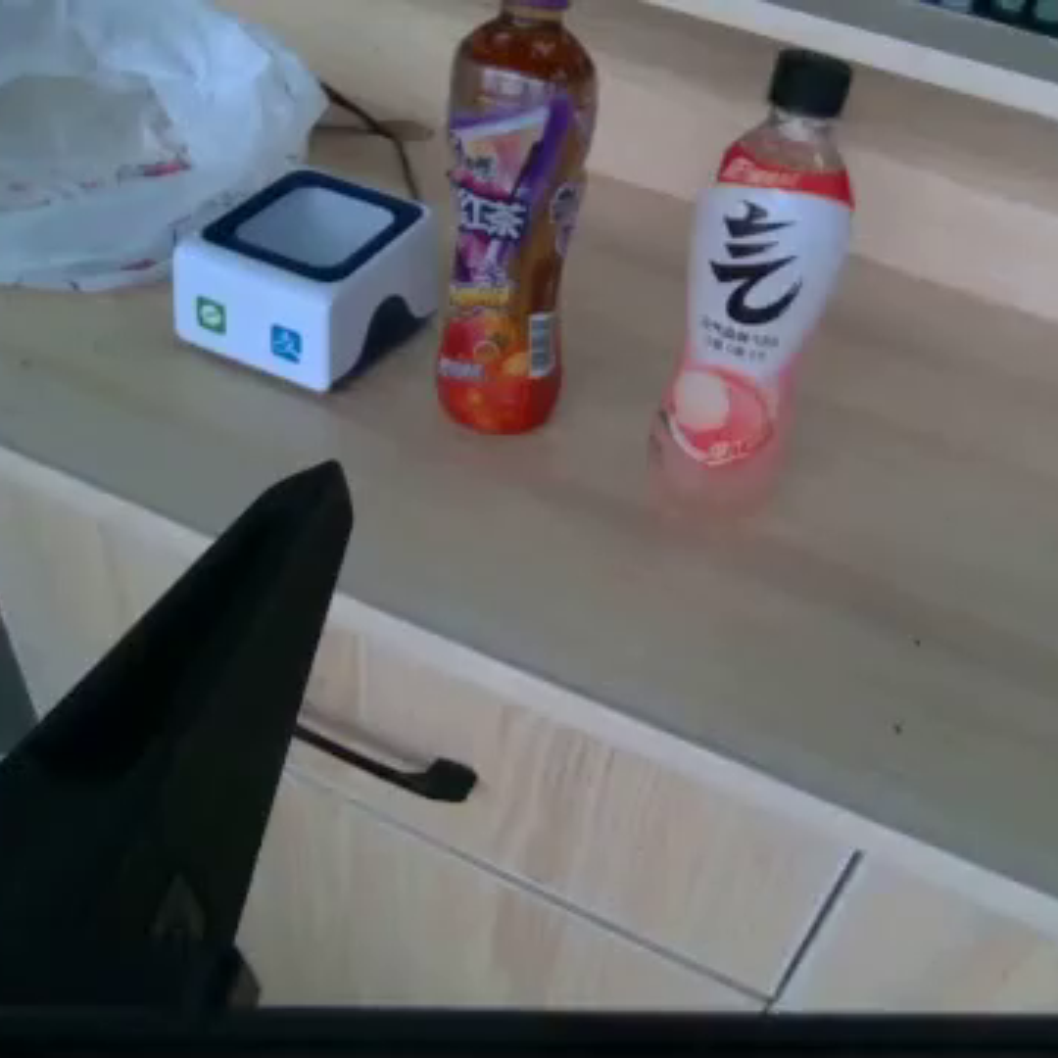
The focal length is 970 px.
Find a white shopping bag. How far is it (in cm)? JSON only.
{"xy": [1, 133], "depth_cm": 65.9}
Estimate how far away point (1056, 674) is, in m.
0.448
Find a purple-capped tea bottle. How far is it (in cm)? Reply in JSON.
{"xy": [509, 236], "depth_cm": 43.1}
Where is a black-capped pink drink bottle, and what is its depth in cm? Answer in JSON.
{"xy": [745, 280], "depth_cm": 39.0}
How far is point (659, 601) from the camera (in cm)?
43.9
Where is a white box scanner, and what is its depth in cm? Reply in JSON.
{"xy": [304, 277], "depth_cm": 48.0}
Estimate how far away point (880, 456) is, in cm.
54.7
